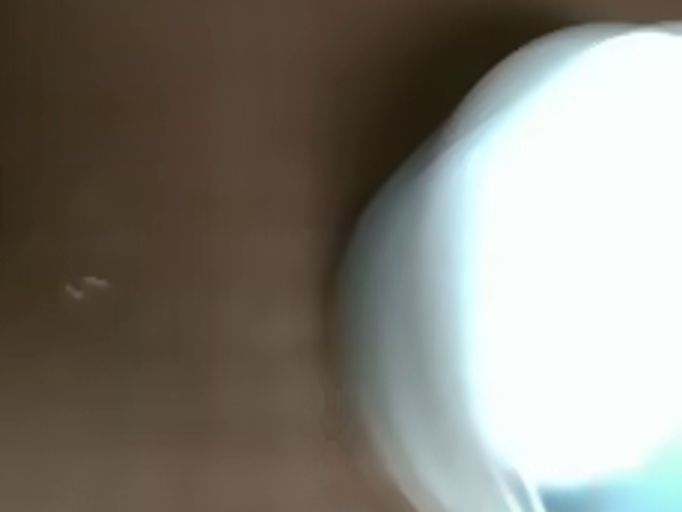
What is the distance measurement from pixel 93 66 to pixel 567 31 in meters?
0.132

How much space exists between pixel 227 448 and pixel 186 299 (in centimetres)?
3.5

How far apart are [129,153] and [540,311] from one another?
0.106 m

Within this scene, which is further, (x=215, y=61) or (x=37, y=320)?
(x=215, y=61)

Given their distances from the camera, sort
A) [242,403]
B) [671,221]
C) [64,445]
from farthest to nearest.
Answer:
[671,221]
[242,403]
[64,445]

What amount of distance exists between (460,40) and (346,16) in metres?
0.032

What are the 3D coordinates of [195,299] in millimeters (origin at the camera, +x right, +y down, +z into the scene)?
(-33, 10, 221)

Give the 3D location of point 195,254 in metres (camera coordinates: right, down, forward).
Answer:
(-0.034, 0.000, 0.223)

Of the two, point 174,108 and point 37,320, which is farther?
point 174,108

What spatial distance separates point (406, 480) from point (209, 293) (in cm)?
6.4

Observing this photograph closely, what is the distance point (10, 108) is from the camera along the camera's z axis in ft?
0.685

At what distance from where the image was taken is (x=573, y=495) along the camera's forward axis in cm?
24.7

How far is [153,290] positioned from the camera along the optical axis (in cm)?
21.6

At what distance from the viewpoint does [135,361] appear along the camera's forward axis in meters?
0.211

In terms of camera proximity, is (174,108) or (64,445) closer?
(64,445)

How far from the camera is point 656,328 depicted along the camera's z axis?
0.256 meters

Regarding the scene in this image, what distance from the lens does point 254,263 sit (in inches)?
9.02

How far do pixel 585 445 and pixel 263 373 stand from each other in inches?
3.24

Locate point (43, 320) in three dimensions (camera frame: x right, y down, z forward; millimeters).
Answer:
(-64, 14, 203)

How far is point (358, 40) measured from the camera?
25.3 cm

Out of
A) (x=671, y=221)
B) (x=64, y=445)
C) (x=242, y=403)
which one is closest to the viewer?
(x=64, y=445)

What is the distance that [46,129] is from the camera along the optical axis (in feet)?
0.694

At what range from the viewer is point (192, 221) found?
224 millimetres
